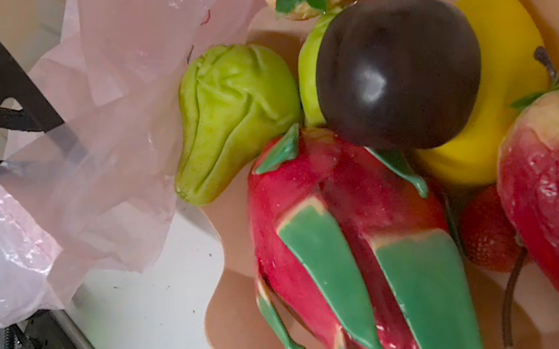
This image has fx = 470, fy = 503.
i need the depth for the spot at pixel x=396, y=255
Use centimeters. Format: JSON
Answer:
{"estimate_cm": 17.1}
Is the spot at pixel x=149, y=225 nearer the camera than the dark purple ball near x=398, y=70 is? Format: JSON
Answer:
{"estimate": false}
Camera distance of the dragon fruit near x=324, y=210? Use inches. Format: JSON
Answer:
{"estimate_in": 7.2}
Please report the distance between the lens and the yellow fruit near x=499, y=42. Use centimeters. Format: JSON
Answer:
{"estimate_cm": 18.9}
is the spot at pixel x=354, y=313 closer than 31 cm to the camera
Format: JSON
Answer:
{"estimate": true}
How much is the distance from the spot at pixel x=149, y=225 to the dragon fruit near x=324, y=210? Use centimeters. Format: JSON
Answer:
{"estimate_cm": 13.8}
